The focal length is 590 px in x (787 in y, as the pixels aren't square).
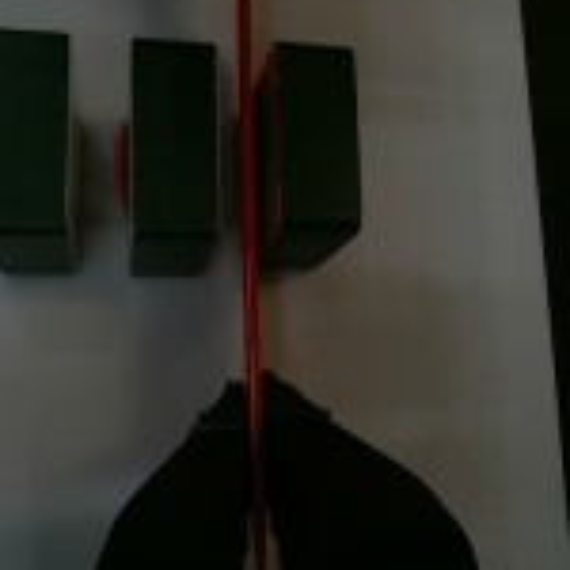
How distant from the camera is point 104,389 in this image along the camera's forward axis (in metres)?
0.14

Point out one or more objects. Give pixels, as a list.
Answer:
- knife (248,203)

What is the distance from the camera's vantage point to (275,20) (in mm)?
175

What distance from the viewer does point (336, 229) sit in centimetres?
13.1

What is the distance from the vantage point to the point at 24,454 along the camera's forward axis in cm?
13.8

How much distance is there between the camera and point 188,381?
0.15 meters

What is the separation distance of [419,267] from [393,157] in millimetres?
26

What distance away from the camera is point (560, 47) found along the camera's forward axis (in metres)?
0.20

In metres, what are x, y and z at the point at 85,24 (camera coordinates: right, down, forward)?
(-0.056, -0.054, 0.161)

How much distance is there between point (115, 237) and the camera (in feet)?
0.50

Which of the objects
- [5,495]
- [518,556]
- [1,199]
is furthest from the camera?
[518,556]

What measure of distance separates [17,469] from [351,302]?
93mm

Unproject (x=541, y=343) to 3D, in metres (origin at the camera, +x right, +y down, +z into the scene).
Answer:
(0.074, 0.013, 0.176)

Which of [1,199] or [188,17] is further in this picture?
[188,17]

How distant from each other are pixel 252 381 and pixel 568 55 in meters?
0.14

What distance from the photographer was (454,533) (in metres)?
0.08

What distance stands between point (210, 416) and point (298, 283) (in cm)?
5.6
